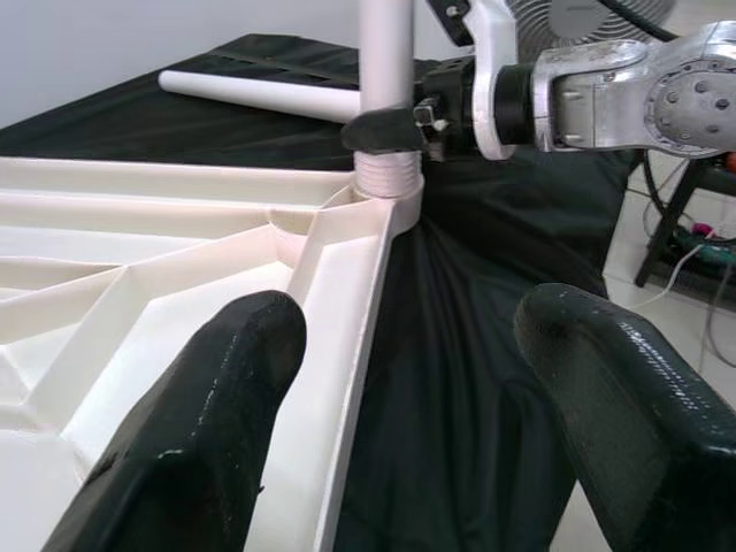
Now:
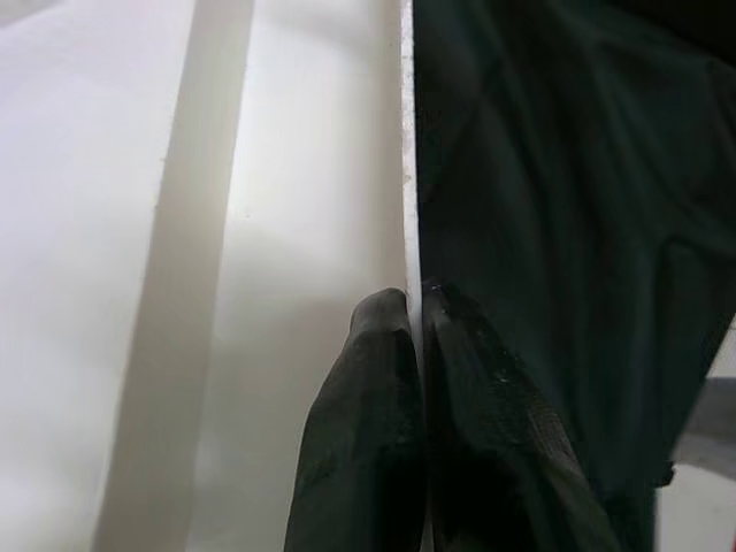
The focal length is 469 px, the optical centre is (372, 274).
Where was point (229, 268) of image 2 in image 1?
hidden
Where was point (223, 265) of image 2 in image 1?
hidden
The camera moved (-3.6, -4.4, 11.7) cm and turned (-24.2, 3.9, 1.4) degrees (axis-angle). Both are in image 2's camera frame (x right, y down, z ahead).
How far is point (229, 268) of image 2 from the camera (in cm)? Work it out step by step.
In image 1: hidden, so can't triangulate
Estimated depth: about 14.8 cm
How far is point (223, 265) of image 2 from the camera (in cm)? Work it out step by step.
In image 1: hidden, so can't triangulate
Estimated depth: about 14.8 cm
